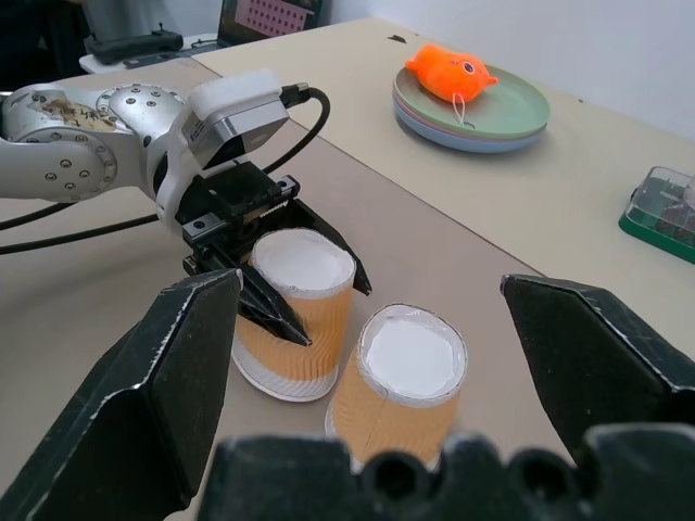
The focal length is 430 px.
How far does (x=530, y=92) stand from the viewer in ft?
1.797

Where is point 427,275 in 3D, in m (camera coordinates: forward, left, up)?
(0.352, -0.066, -0.013)

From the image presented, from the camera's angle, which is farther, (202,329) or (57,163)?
(57,163)

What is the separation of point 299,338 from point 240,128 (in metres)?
0.110

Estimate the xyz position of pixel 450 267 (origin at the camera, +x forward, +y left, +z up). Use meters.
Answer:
(0.361, -0.087, -0.007)

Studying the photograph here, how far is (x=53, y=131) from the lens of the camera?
0.242 m

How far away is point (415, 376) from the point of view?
18.9cm

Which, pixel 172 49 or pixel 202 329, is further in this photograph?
pixel 172 49

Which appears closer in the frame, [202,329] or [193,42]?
[202,329]

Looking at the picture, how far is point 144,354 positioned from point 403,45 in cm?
79.9

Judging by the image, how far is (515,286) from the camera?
0.315 ft

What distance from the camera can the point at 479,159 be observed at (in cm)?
48.9

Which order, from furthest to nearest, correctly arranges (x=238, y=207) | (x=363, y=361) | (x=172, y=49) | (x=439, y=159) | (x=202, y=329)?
(x=172, y=49) > (x=439, y=159) > (x=238, y=207) > (x=363, y=361) > (x=202, y=329)

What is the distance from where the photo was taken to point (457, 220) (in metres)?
0.407

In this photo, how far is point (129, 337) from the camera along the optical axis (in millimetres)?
68

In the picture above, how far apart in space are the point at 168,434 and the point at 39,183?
0.252 metres

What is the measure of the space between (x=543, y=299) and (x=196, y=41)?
1.222m

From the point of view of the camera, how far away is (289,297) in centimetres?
22.5

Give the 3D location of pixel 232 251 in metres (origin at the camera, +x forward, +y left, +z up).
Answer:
(0.255, 0.067, 0.004)

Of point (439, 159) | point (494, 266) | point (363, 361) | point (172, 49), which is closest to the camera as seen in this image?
point (363, 361)

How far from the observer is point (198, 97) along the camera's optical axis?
20.5 centimetres

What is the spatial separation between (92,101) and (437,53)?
414 millimetres
